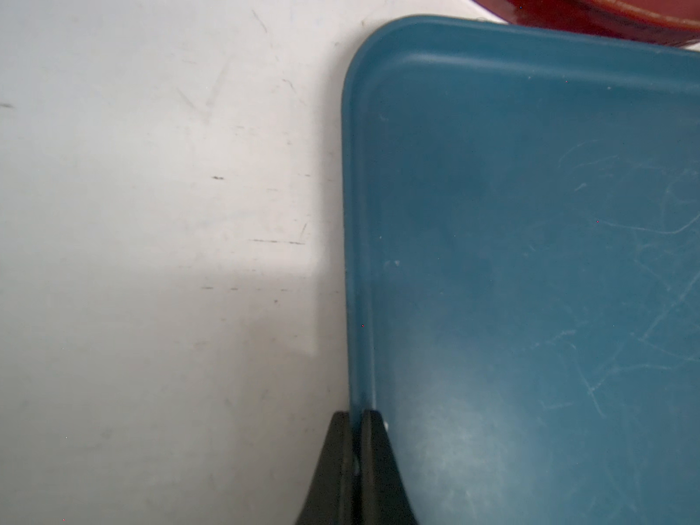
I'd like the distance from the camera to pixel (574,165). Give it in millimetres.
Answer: 114 millimetres
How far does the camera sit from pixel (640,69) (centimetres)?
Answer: 12.0 centimetres
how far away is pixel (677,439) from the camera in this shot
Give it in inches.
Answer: 4.2 inches
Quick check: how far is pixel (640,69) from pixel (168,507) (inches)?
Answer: 9.1 inches
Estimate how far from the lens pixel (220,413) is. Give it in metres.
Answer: 0.094 metres
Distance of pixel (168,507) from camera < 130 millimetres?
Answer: Yep
